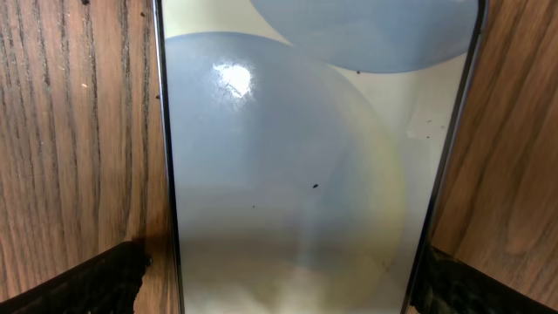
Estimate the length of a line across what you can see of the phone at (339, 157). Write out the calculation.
Actual size ≈ 8.4 cm
Endpoints: (166, 157), (447, 157)
Size in the image = 447 - 166 = 281 px
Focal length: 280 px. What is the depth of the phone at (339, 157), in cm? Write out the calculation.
Depth = focal length × actual size / size in the image = 280 × 8.4 / 281 = 8.4 cm
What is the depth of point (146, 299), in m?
0.104
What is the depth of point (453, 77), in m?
0.077
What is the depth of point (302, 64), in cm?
7.5
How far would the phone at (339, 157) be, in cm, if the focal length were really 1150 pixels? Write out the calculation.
Depth = focal length × actual size / size in the image = 1150 × 8.4 / 281 = 34.4 cm
